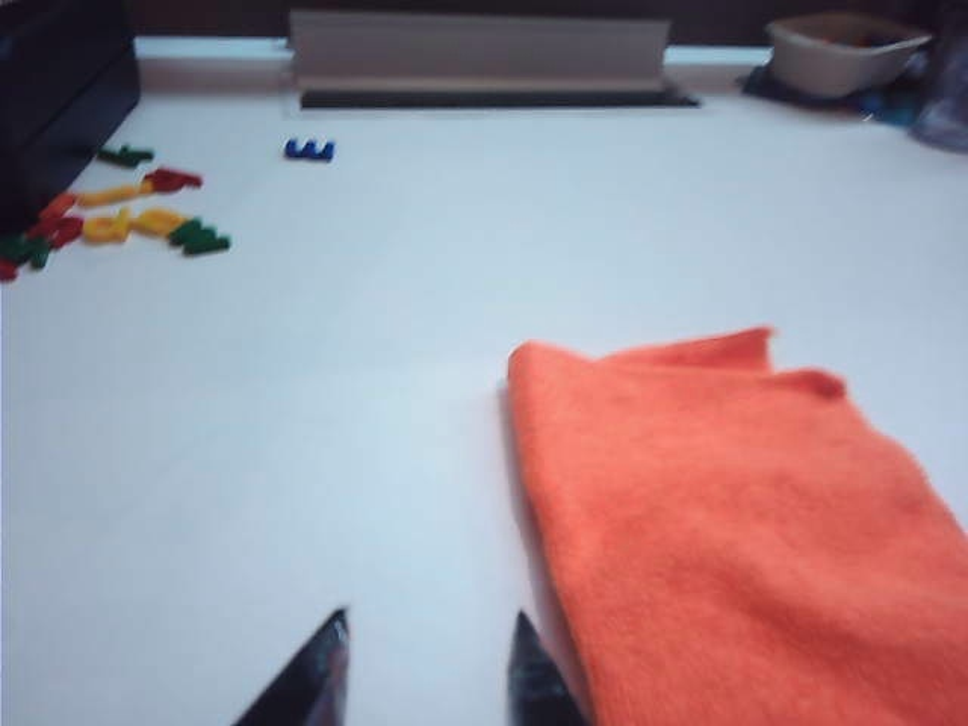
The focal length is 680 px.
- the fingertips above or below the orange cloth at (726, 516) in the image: Below
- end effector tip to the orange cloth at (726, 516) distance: 17 centimeters
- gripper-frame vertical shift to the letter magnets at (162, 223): Down: 4 centimeters
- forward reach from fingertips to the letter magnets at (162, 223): 32 centimeters
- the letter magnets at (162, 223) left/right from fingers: Left: 19 centimeters
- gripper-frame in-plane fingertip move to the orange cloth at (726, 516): Right: 9 centimeters, down: 8 centimeters
